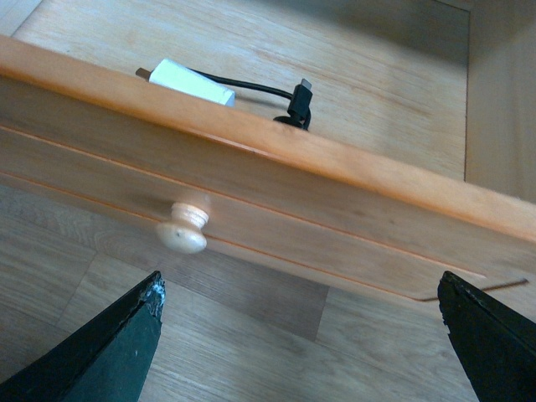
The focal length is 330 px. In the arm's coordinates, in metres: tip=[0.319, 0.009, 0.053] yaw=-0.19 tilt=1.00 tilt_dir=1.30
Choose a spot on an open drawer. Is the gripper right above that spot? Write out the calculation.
Open drawer: at (252, 142)
Going straight down, the gripper lands at: (237, 353)
Gap right in the image ≈ -0.015 m, after correcting for the viewing angle (in raw pixels, the point is right of the landing spot)
Gap up in the image ≈ 0.036 m
Image right, in the arm's axes = (cos(yaw), sin(yaw)) = (cos(-0.19), sin(-0.19)) = (0.982, -0.189)
Image up, in the arm's axes = (-sin(yaw), cos(yaw)) = (0.189, 0.982)
Move = gap right × image right + gap up × image up = -0.015 × (0.982, -0.189) + 0.036 × (0.189, 0.982) = (-0.008, 0.038) m
Goal = tip + move = (0.319, 0.009) + (-0.008, 0.038) = (0.311, 0.047) m
Distance to move = √((-0.008)² + 0.038²) = 0.039 m
Lined up (within 0.02 m)? 0.039 ≥ 0.02, so no
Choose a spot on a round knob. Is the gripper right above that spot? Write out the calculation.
Round knob: at (184, 228)
Going straight down, the gripper lands at: (237, 353)
Gap right in the image ≈ -0.040 m
Gap up in the image ≈ 0.032 m
Image right, in the arm's axes = (cos(yaw), sin(yaw)) = (cos(-0.19), sin(-0.19)) = (0.982, -0.189)
Image up, in the arm's axes = (-sin(yaw), cos(yaw)) = (0.189, 0.982)
Move = gap right × image right + gap up × image up = -0.040 × (0.982, -0.189) + 0.032 × (0.189, 0.982) = (-0.033, 0.039) m
Goal = tip + move = (0.319, 0.009) + (-0.033, 0.039) = (0.286, 0.048) m
Distance to move = √((-0.033)² + 0.039²) = 0.051 m
Lined up (within 0.02 m)? 0.051 ≥ 0.02, so no
